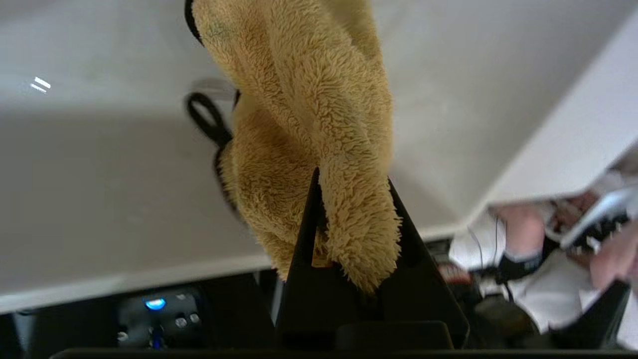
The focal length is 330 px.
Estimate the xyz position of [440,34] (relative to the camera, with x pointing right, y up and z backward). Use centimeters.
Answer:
(10.2, 12.7, -27.3)

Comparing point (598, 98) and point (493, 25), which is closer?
point (493, 25)

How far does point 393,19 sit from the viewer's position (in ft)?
0.871

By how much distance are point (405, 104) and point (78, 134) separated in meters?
0.274

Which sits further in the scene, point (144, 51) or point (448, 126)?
point (448, 126)

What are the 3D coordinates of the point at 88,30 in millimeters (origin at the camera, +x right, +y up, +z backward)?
(-145, 97, -203)

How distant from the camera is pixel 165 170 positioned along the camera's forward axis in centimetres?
24.5

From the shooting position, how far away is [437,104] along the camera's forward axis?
0.311 m

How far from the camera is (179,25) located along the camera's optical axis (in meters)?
0.224

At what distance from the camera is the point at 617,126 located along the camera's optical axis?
48.0 cm

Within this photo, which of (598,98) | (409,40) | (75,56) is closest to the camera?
(75,56)

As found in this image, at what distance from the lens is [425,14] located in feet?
0.869

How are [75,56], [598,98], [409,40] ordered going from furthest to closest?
[598,98], [409,40], [75,56]

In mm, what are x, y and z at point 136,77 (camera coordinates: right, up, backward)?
(-131, 77, -231)

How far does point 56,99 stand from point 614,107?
0.621 m

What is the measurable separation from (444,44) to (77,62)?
0.275 metres

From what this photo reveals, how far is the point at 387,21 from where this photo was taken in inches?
10.46

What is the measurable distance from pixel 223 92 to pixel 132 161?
3.40 inches

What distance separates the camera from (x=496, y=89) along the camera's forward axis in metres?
0.277

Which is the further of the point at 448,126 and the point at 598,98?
the point at 598,98

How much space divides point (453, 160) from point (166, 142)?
25.7 cm

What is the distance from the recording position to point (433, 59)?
0.287 metres

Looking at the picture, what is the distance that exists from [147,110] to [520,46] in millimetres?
293
